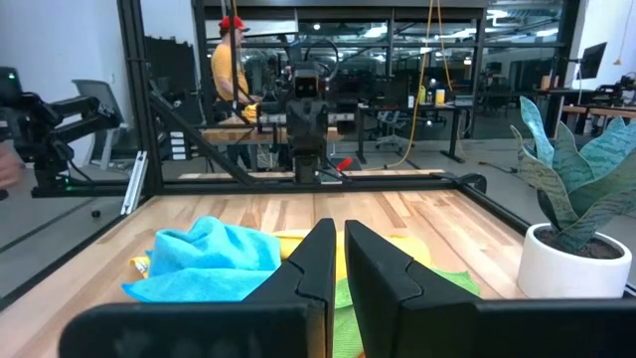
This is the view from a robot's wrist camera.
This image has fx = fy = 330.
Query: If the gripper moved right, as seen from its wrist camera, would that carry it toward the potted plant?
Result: Yes.
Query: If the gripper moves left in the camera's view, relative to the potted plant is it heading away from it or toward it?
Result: Away from it.
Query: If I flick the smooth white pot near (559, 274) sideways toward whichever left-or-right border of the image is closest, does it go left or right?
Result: Right.
